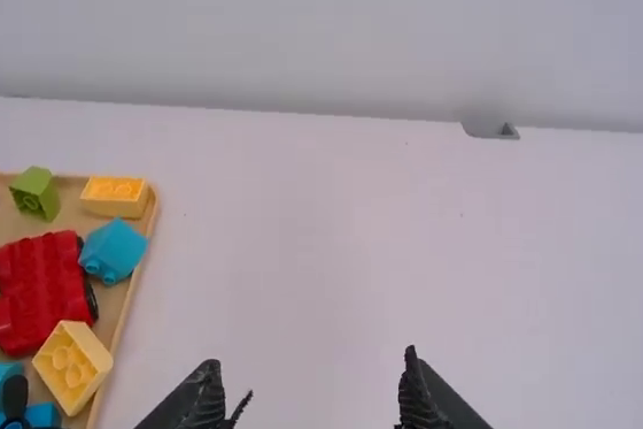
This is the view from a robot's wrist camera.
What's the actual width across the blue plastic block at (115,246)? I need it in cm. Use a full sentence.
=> Width-wise, the blue plastic block at (115,246) comes in at 4.2 centimeters.
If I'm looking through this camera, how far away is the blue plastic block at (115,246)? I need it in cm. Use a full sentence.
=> In this image, the depth of the blue plastic block at (115,246) is roughly 32.7 centimeters.
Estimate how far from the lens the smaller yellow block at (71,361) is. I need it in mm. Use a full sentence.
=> Relative to the camera, the smaller yellow block at (71,361) sits at a depth of 266 millimeters.
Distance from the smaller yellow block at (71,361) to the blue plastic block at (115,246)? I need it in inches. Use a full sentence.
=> Between the blue plastic block at (115,246) and the smaller yellow block at (71,361), the distance is 3.5 inches.
